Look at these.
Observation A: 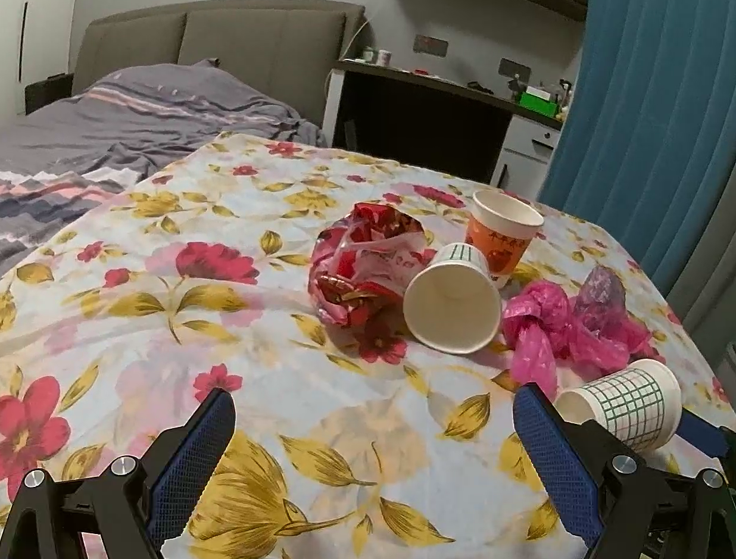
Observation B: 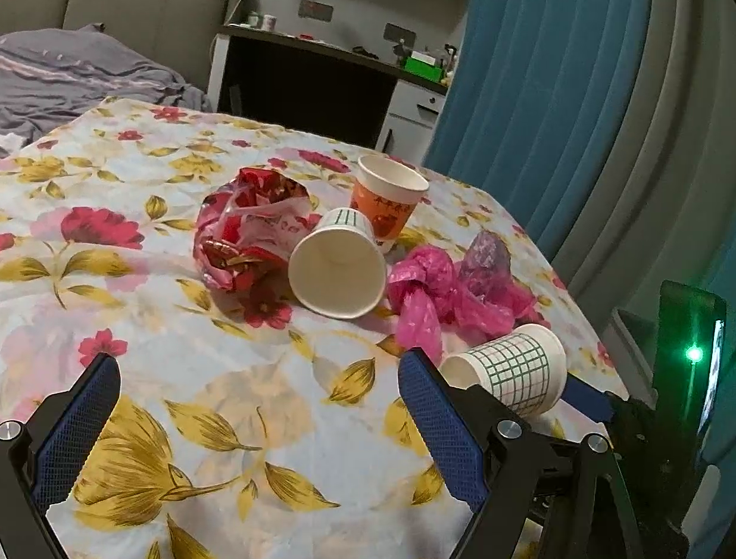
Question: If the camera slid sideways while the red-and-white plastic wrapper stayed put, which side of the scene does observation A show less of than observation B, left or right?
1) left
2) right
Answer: 2

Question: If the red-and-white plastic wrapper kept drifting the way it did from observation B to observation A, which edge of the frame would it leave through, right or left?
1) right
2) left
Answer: 1

